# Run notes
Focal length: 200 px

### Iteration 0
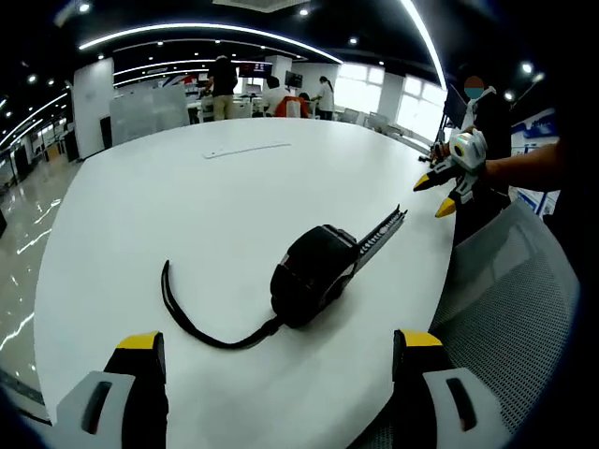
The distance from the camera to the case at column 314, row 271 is 14.4 cm.
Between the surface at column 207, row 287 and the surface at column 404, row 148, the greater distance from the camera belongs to the surface at column 404, row 148.
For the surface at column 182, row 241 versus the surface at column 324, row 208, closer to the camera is the surface at column 182, row 241.

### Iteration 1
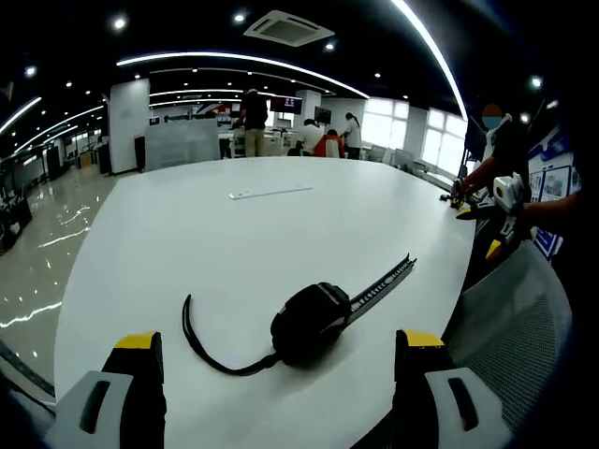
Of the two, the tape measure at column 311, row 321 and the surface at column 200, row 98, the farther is the surface at column 200, row 98.
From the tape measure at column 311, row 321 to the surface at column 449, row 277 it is 36.1 cm.
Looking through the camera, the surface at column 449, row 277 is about 31.9 cm away.

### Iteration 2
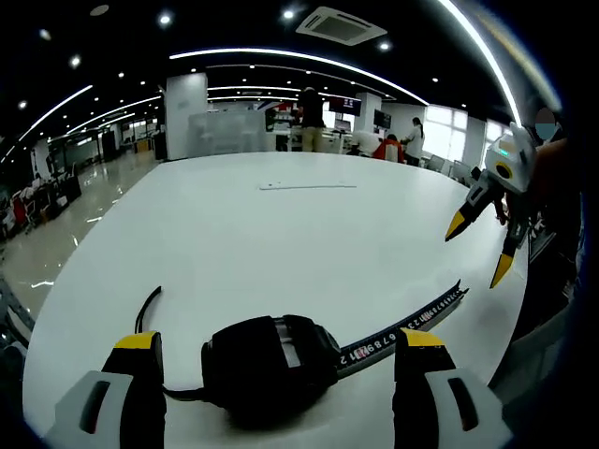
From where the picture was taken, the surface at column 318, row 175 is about 59.3 cm away.

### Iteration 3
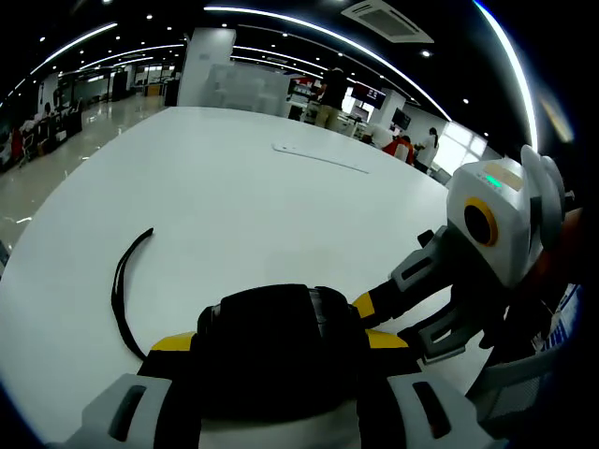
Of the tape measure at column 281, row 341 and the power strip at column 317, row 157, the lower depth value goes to the tape measure.
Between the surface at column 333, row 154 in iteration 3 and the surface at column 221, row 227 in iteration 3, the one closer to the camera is the surface at column 221, row 227 in iteration 3.
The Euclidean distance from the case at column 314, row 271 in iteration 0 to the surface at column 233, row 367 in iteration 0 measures 10.8 cm.
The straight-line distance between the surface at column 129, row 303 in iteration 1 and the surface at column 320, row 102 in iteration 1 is 796.0 cm.
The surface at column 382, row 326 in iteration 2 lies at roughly 17.5 cm from the camera.
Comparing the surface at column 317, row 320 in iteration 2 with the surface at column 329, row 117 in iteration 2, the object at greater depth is the surface at column 329, row 117 in iteration 2.
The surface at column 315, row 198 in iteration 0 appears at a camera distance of 35.3 cm.
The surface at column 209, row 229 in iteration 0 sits 26.2 cm from the camera.
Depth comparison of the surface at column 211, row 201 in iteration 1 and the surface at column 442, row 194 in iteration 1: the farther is the surface at column 442, row 194 in iteration 1.
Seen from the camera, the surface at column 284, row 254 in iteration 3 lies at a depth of 20.1 cm.
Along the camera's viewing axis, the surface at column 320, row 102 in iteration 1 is 612.2 cm out.
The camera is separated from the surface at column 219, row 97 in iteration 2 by 455.5 cm.
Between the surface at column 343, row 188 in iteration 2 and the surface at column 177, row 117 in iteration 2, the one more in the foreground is the surface at column 343, row 188 in iteration 2.
